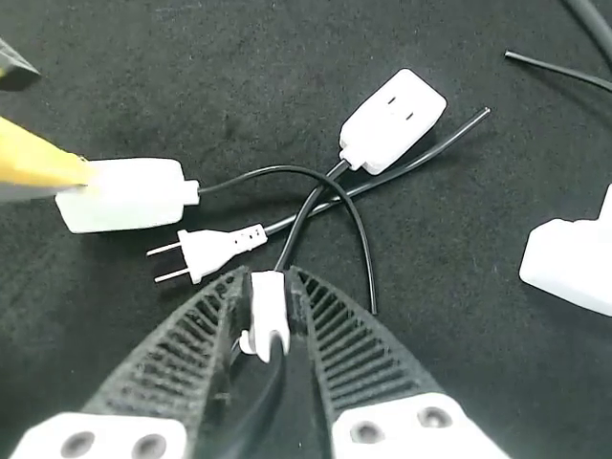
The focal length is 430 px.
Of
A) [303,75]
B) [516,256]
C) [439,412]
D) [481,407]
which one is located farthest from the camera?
[303,75]

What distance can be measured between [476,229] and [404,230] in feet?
0.12

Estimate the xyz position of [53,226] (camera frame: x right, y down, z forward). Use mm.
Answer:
(-114, 2, 200)

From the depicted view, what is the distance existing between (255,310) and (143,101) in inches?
5.77

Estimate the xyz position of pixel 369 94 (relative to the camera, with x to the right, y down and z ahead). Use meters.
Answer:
(0.037, -0.070, 0.235)

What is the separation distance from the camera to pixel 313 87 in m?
0.23

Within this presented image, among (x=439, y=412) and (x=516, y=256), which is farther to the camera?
(x=516, y=256)

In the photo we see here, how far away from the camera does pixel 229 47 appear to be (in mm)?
238

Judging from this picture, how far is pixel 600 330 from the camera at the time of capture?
0.20 metres

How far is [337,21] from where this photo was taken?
0.25 metres

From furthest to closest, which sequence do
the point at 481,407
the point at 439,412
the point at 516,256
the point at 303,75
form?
the point at 303,75
the point at 516,256
the point at 481,407
the point at 439,412

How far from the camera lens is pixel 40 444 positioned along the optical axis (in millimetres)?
70

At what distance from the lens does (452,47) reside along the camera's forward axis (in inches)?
9.82

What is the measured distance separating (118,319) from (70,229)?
44mm

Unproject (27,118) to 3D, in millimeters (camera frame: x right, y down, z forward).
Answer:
(-136, -52, 216)

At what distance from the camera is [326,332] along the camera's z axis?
0.340 ft

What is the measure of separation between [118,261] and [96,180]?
4.1 centimetres

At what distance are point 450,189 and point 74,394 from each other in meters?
0.20

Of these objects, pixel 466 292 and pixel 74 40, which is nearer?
pixel 466 292

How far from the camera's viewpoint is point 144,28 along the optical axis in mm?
238

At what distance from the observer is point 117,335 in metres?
0.19

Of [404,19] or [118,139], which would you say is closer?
[118,139]

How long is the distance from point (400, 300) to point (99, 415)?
0.15m
